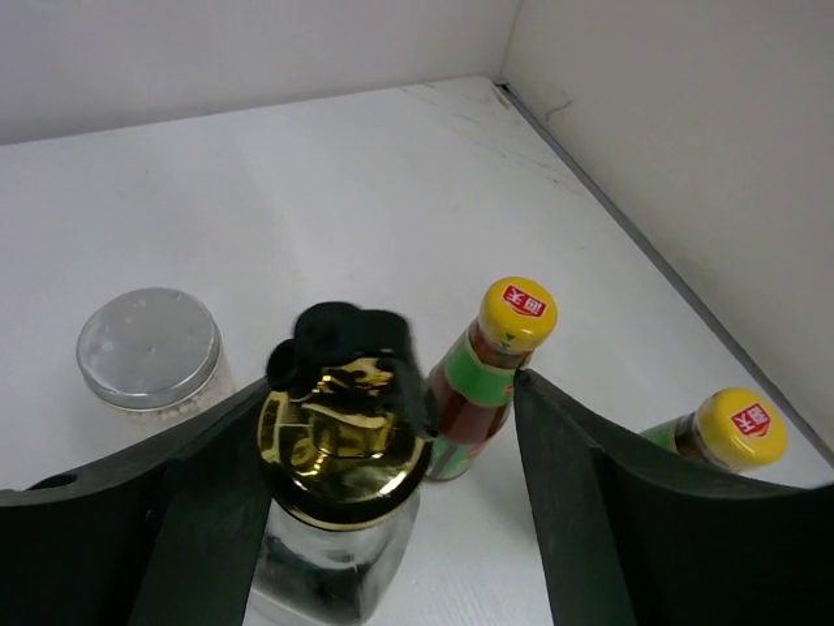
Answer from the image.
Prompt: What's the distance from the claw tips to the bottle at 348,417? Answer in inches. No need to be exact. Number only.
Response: 2

